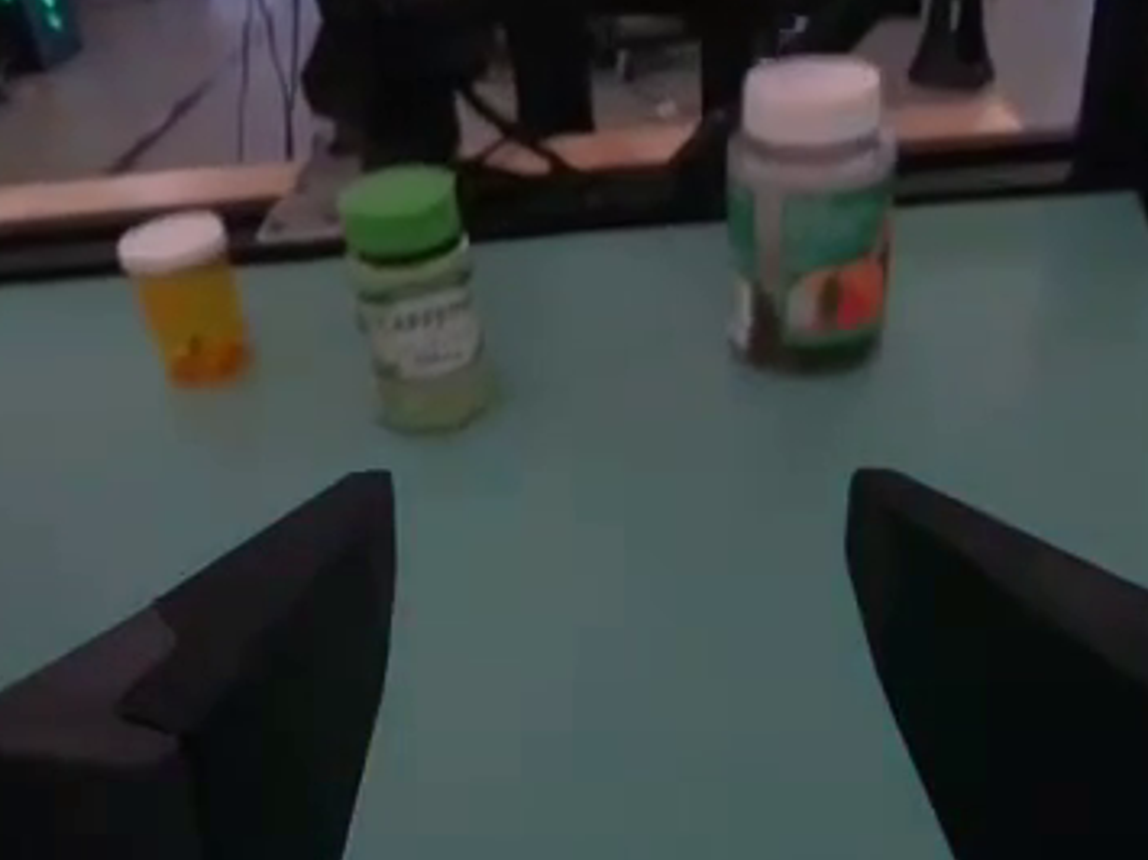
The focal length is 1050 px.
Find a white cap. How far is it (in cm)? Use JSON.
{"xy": [813, 92], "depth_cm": 37.8}
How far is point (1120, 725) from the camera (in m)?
0.064
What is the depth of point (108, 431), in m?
0.440
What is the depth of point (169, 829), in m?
0.056
